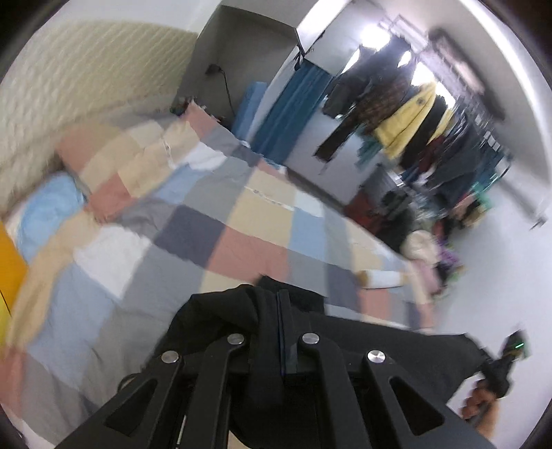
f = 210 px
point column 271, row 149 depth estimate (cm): 217.6
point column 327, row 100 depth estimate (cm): 143.9
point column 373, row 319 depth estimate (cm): 72.8
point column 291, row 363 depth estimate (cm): 7.4
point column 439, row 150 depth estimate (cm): 126.1
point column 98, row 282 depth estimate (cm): 34.4
